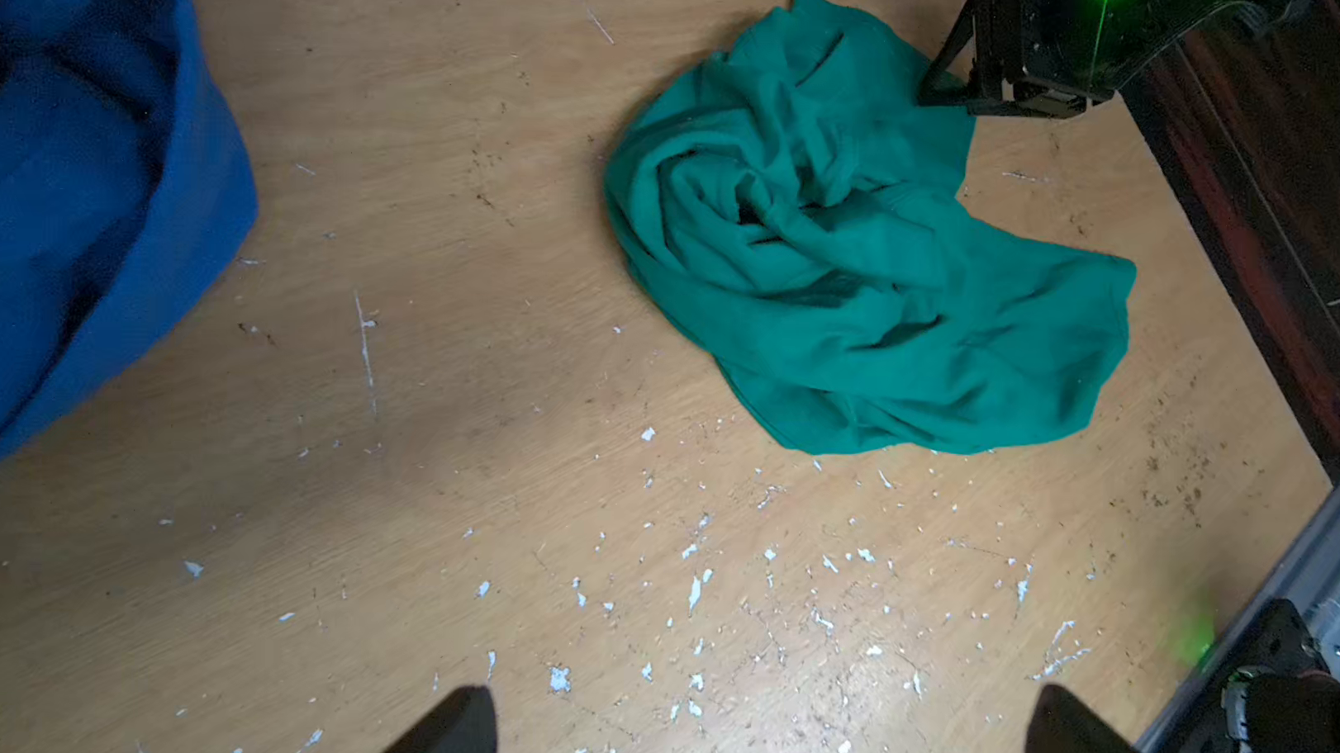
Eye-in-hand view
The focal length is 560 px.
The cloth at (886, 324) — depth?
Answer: 33.8 centimetres
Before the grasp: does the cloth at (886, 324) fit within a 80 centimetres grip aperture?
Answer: yep
